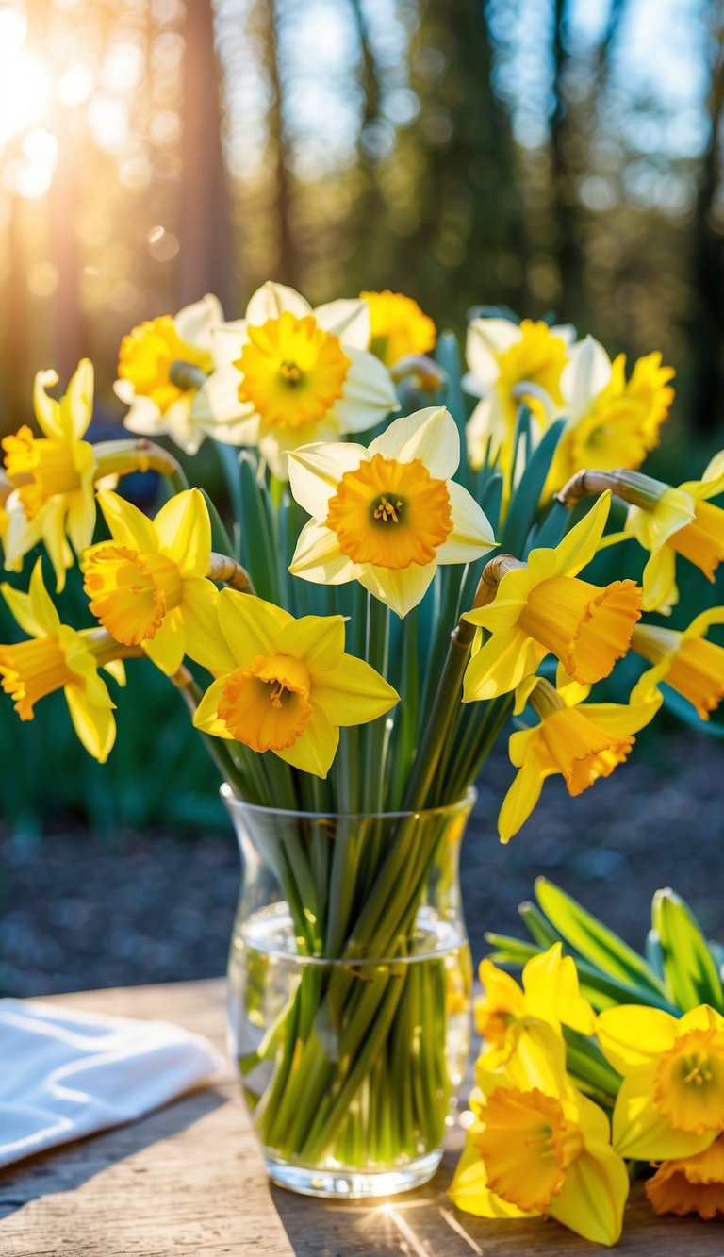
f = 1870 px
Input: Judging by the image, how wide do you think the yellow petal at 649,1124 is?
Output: 2.4 centimeters
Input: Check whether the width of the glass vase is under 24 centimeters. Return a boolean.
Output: true
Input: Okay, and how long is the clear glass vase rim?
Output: 11.3 centimeters
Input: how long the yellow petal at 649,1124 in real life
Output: 3.8 centimeters
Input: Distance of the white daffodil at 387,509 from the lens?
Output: 72.4 centimeters
